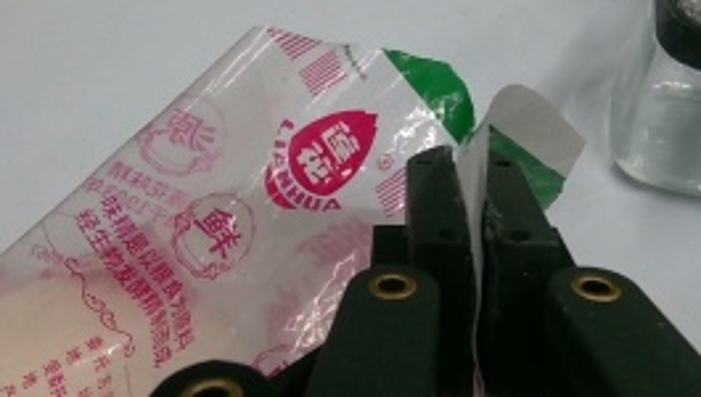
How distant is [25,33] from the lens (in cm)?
32.1

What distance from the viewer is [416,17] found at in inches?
12.38

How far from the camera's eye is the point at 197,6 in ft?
1.080

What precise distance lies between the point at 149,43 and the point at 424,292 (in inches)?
11.06

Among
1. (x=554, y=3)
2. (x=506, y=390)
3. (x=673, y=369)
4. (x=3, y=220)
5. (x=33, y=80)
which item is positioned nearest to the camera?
(x=673, y=369)

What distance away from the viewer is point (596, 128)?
0.843 feet

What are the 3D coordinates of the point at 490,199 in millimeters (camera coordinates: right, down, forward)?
(23, 0, 92)

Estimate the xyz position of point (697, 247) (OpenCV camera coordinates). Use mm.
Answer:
(137, 20, 215)

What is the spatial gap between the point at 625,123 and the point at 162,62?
0.227 meters

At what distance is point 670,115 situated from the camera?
8.26 inches

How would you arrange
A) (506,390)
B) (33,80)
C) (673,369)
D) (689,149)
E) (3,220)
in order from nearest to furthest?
(673,369) < (506,390) < (689,149) < (3,220) < (33,80)

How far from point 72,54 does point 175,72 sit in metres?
0.059

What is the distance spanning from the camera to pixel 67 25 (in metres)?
0.324

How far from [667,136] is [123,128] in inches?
9.36

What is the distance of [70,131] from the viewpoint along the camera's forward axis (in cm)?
27.4

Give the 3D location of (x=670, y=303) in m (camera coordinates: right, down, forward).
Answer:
(0.117, 0.038, 0.202)

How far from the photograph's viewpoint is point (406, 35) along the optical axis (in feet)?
1.000

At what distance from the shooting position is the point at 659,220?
0.733 ft

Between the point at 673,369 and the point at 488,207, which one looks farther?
the point at 488,207

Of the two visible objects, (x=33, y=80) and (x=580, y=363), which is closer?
(x=580, y=363)

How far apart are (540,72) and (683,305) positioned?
0.134 m

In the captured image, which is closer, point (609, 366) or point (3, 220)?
point (609, 366)

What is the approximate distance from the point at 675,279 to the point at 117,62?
0.279 metres
